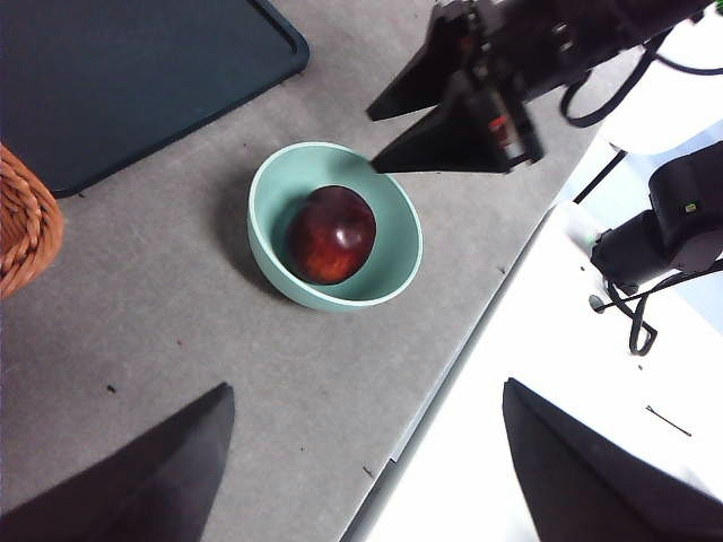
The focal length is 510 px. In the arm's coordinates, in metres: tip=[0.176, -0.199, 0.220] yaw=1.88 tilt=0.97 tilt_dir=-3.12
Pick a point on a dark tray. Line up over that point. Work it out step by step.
Dark tray: pixel (109, 79)
Going straight down, the gripper lands at: (229, 506)
Error right in the image: about -0.123 m
Error up in the image: about 0.261 m
Image right, in the arm's axes = (cos(yaw), sin(yaw)) = (cos(1.88), sin(1.88)) = (-0.304, 0.953)
Image up, in the arm's axes = (-sin(yaw), cos(yaw)) = (-0.953, -0.304)
Move = error right * image right + error up * image up = -0.123 * (-0.304, 0.953) + 0.261 * (-0.953, -0.304) = (-0.211, -0.197) m
Target = tip + move = (0.176, -0.199) + (-0.211, -0.197) = (-0.035, -0.396) m
Length of the move = sqrt((-0.211)^2 + (-0.197)^2) = 0.289 m
Lined up before the move (within 0.02 m)? 0.289 >= 0.02, so no
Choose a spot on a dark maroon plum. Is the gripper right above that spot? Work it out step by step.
Dark maroon plum: pixel (332, 230)
Going straight down, the gripper lands at: (229, 506)
Error right in the image: about 0.033 m
Error up in the image: about 0.156 m
Image right, in the arm's axes = (cos(yaw), sin(yaw)) = (cos(1.88), sin(1.88)) = (-0.304, 0.953)
Image up, in the arm's axes = (-sin(yaw), cos(yaw)) = (-0.953, -0.304)
Move = error right * image right + error up * image up = 0.033 * (-0.304, 0.953) + 0.156 * (-0.953, -0.304) = (-0.159, -0.016) m
Target = tip + move = (0.176, -0.199) + (-0.159, -0.016) = (0.017, -0.215) m
Length of the move = sqrt((-0.159)^2 + (-0.016)^2) = 0.160 m
Lined up (within 0.02 m)? 0.160 >= 0.02, so no
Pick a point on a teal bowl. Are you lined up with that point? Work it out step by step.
Teal bowl: pixel (302, 168)
Going straight down, the gripper lands at: (229, 506)
Error right in the image: about 0.011 m
Error up in the image: about 0.210 m
Image right, in the arm's axes = (cos(yaw), sin(yaw)) = (cos(1.88), sin(1.88)) = (-0.304, 0.953)
Image up, in the arm's axes = (-sin(yaw), cos(yaw)) = (-0.953, -0.304)
Move = error right * image right + error up * image up = 0.011 * (-0.304, 0.953) + 0.210 * (-0.953, -0.304) = (-0.203, -0.053) m
Target = tip + move = (0.176, -0.199) + (-0.203, -0.053) = (-0.027, -0.252) m
Length of the move = sqrt((-0.203)^2 + (-0.053)^2) = 0.210 m
Lined up (within 0.02 m)? 0.210 >= 0.02, so no
